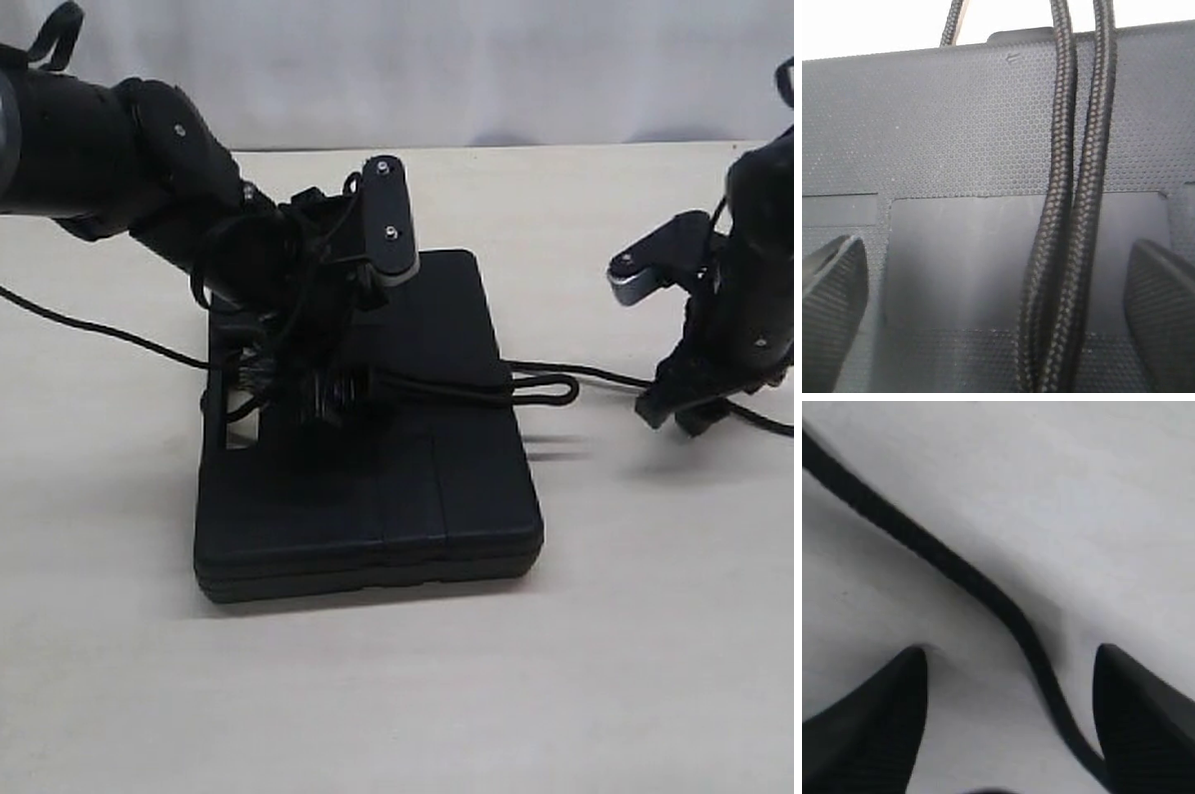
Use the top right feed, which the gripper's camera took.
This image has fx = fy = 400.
Operator: what depth is the case at 905,123 at
A) 3.1 inches B) 1.6 inches C) 5.9 inches
Robot: C
Operator: Looking at this photo, what's the depth of point 999,299?
A) 2.5 inches B) 5.1 inches
Robot: B
Operator: what depth is point 941,346 at
A) 2.7 inches B) 0.7 inches C) 5.2 inches D) 1.4 inches
Robot: C
Operator: How far away from the viewer does point 891,326 sit?
A) 5.4 inches B) 10.7 inches
Robot: A
Operator: Could you tell me how far apart the case at 905,123 and point 891,326 really are?
A) 4.7 inches B) 7.9 inches C) 2.8 inches D) 13.4 inches
Robot: C
Operator: Who's farther from the camera here, point 1190,299 or point 881,264?
A) point 881,264 B) point 1190,299
Robot: A
Operator: What's the distance to point 980,133 from the camera position?
A) 10.3 inches B) 5.6 inches C) 3.1 inches D) 18.8 inches
Robot: B
Operator: camera to point 966,371 distance pls
A) 7.4 inches B) 5.0 inches
Robot: B
